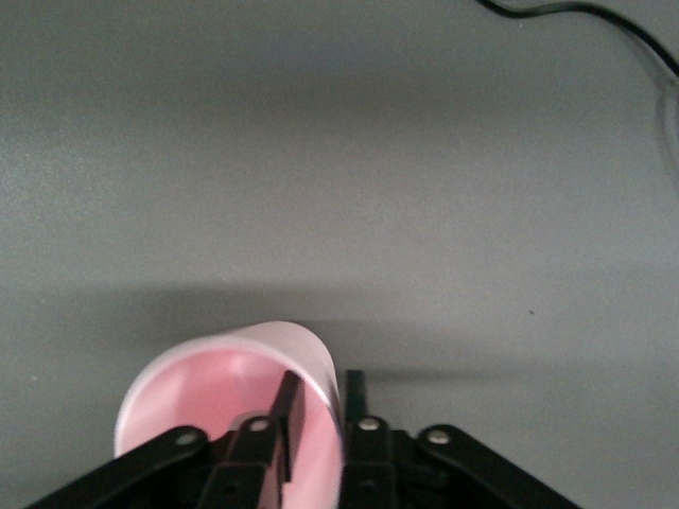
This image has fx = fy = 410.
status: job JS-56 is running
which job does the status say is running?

job JS-56

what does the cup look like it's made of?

it looks like it's made of smooth plastic.

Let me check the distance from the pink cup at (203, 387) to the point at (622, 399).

8.9 inches

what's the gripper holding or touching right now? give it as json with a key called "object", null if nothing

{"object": "pink cup"}

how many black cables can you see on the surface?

there's one black cable.

